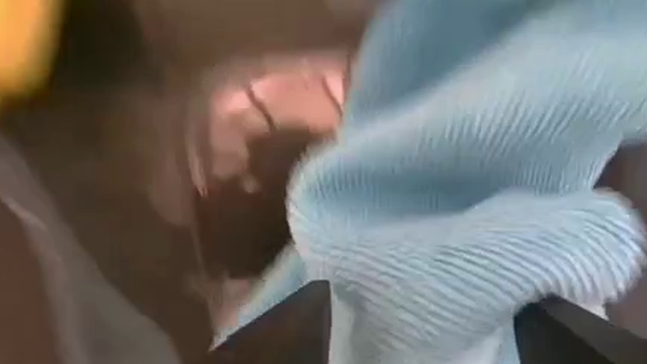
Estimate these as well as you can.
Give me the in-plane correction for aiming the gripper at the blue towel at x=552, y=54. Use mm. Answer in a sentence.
Correction is 28 mm right and 52 mm up.
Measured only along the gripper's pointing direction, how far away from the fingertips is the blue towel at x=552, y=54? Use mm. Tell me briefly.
19 mm ahead.
